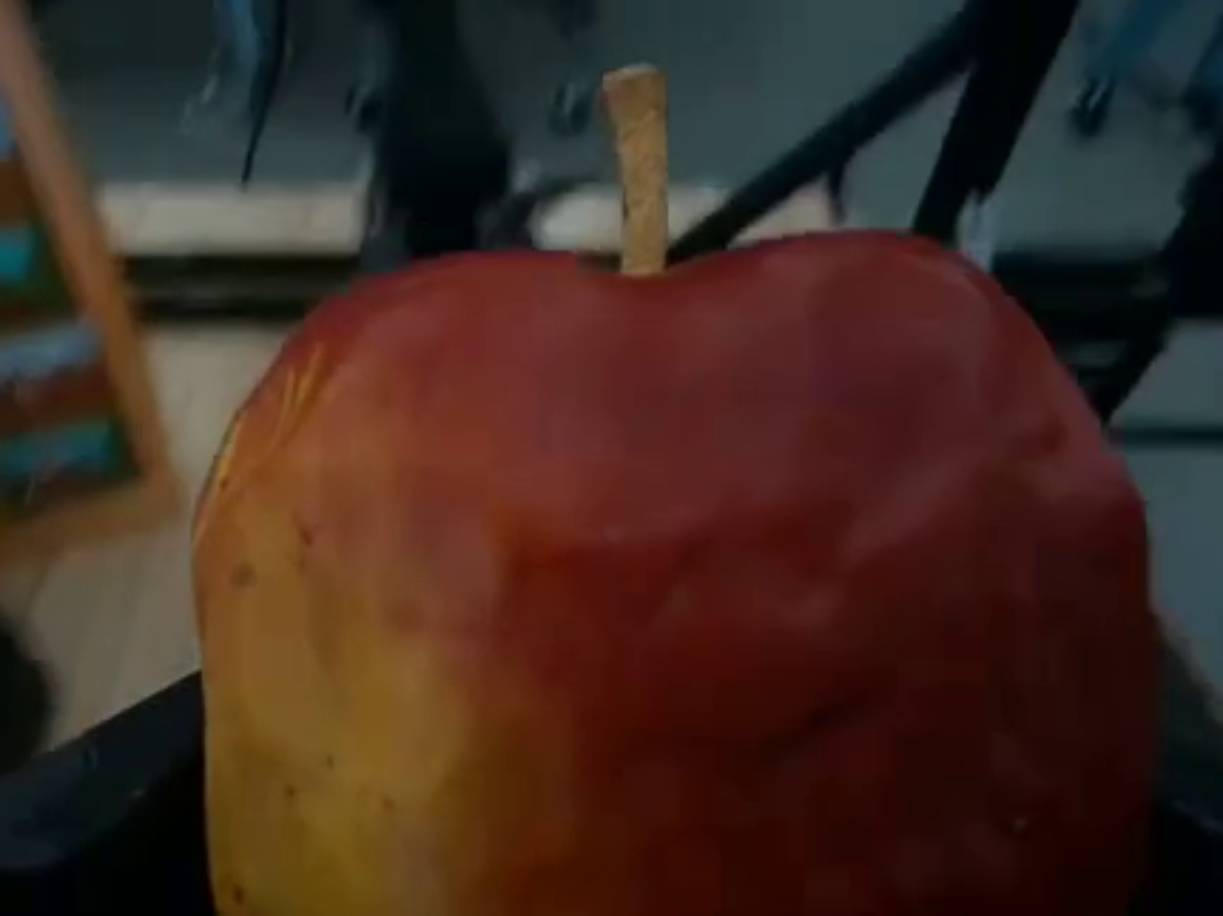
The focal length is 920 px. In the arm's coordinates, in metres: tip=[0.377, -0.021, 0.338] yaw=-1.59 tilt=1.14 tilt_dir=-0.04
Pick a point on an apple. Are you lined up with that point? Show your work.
Apple: at (661, 641)
Spot straight below the gripper: (622, 680)
Error right in the image ≈ -0.004 m
Error up in the image ≈ -0.029 m (as if seen from straight overhead; perspective puts the point's pixel above the landing spot)
Image right, in the arm's axes = (cos(yaw), sin(yaw)) = (cos(-1.59), sin(-1.59)) = (-0.019, -1.000)
Image up, in the arm's axes = (-sin(yaw), cos(yaw)) = (1.000, -0.019)
Move = error right · image right + error up · image up = -0.004 · (-0.019, -1.000) + (-0.029) · (1.000, -0.019) = (-0.029, 0.005) m
Target = tip + move = (0.377, -0.021) + (-0.029, 0.005) = (0.348, -0.016) m
Length of the move = √((-0.029)² + 0.005²) = 0.029 m
Lined up (within 0.02 m)? 0.029 ≥ 0.02, so no
